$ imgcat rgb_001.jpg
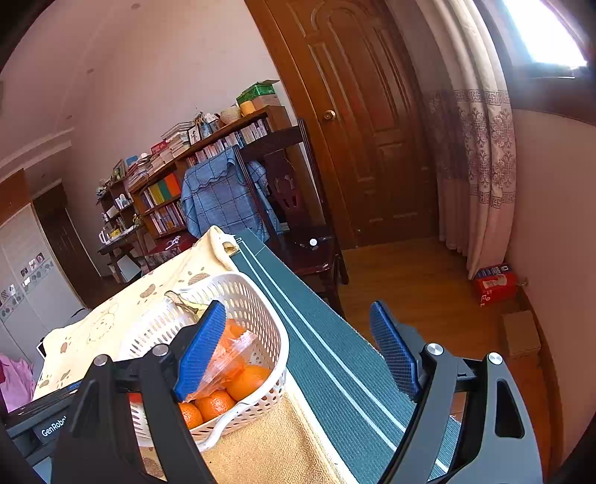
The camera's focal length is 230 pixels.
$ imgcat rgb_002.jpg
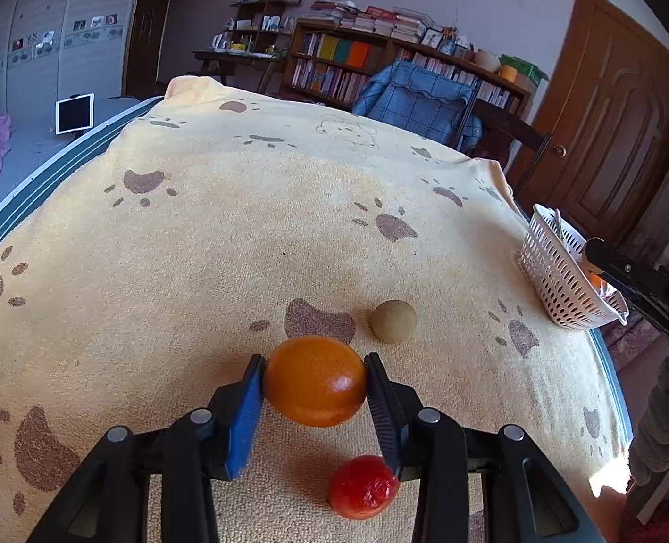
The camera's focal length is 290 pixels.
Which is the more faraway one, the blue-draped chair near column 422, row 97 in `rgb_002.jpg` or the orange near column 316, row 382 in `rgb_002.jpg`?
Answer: blue-draped chair
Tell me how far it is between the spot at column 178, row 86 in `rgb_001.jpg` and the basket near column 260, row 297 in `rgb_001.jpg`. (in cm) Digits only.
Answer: 197
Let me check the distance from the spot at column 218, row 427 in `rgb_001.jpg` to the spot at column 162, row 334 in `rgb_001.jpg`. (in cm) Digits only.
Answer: 17
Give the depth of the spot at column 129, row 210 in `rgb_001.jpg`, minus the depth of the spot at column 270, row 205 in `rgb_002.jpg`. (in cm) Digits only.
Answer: 198
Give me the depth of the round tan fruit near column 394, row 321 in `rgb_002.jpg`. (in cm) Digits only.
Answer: 16
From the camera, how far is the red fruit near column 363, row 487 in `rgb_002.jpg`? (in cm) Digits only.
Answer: 9
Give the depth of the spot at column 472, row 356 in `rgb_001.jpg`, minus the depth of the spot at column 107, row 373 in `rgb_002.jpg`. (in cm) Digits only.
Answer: 52
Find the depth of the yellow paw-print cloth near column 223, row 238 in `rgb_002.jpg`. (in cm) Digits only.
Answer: 19
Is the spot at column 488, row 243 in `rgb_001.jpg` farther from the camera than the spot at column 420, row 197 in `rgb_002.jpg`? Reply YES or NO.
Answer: YES
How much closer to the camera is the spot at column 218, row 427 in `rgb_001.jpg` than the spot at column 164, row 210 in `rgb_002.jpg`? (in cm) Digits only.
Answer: 10
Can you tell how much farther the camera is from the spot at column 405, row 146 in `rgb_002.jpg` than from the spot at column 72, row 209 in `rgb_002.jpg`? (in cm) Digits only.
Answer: 32
